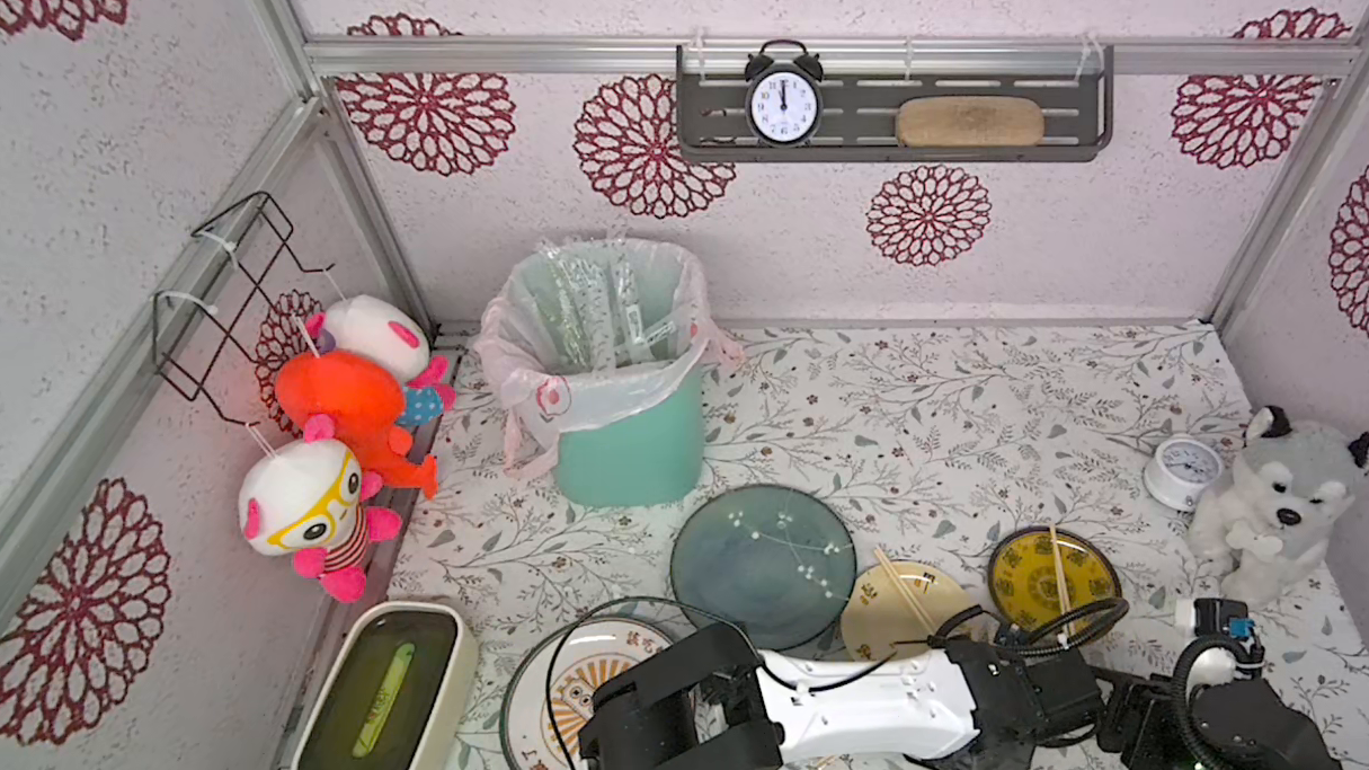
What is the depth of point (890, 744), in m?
0.569
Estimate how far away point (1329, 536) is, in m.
0.955
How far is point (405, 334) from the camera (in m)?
0.953
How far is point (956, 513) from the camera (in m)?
1.041
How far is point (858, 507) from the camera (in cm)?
104.5
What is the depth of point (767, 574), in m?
0.990
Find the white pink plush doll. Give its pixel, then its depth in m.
(375, 326), 0.954 m
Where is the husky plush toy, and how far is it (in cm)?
(1267, 524), 86.1 cm
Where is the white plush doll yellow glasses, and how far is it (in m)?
(330, 525), 0.836 m
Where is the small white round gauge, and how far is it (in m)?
(1182, 466), 1.031 m
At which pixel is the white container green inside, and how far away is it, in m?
(387, 658), 0.866 m
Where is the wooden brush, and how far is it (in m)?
(919, 122), 0.926 m
